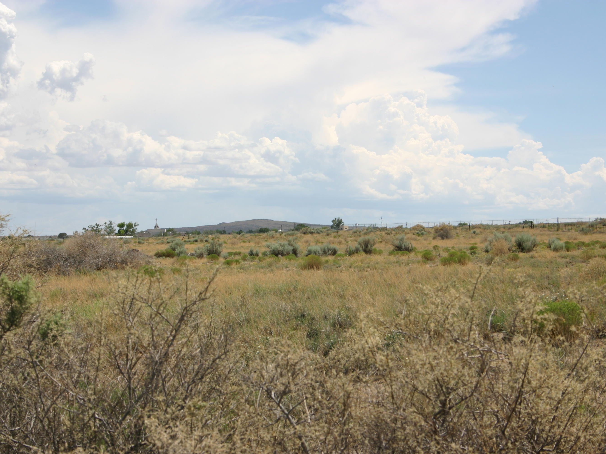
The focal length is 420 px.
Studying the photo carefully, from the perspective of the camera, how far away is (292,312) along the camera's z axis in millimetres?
8067

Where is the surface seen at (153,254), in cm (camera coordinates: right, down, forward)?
(-1111, 204, 3072)

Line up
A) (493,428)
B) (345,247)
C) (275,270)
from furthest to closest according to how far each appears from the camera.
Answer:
(345,247), (275,270), (493,428)

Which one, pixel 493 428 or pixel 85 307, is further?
pixel 85 307

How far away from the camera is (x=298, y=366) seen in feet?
9.15

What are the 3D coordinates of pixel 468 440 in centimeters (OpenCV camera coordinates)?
(92, 120, 234)

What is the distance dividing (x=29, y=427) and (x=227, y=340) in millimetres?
1445

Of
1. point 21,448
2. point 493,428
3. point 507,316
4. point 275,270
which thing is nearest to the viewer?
point 493,428

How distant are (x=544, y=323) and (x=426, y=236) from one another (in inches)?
2085

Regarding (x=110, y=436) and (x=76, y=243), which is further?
(x=76, y=243)

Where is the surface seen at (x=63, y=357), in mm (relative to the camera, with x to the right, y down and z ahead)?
(-1703, 929, 2915)

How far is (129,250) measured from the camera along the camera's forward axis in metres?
22.2

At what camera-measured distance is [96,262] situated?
18.6 metres

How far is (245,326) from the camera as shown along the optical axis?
7.21 meters

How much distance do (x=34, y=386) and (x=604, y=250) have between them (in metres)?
27.8

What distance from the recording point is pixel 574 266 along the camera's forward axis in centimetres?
1451

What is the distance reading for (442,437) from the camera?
2.32m

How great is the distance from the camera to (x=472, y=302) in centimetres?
273

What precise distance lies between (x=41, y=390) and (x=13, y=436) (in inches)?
12.7

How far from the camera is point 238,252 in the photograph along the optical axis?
106ft

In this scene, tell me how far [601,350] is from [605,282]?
27.7ft

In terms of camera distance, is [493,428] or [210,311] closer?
[493,428]

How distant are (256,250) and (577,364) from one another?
31780 mm
